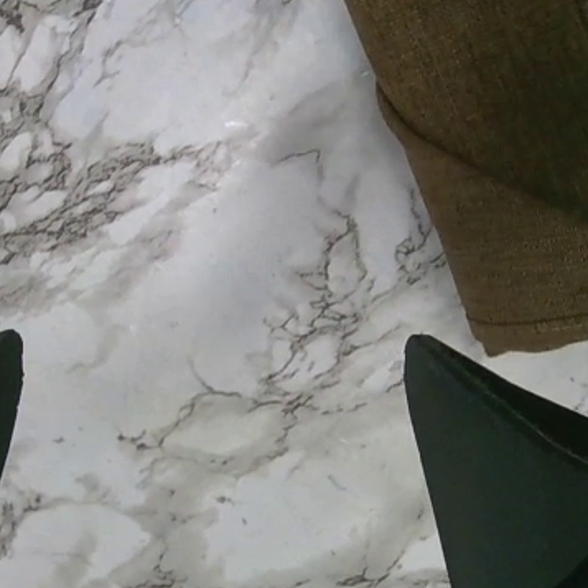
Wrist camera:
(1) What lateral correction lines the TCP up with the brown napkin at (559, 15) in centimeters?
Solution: right: 9.9
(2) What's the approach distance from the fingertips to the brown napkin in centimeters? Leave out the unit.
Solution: 9.4
